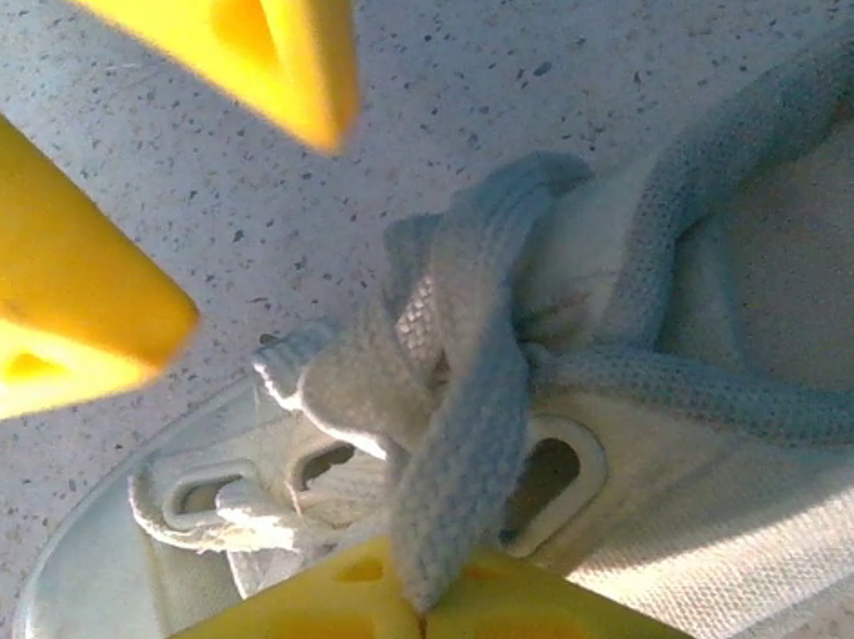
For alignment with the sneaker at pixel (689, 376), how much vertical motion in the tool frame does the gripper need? 2.5 centimetres up
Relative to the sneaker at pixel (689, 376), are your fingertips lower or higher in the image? lower
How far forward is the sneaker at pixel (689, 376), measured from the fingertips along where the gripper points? 0.9 centimetres
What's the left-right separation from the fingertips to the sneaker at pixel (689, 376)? 3.3 centimetres right
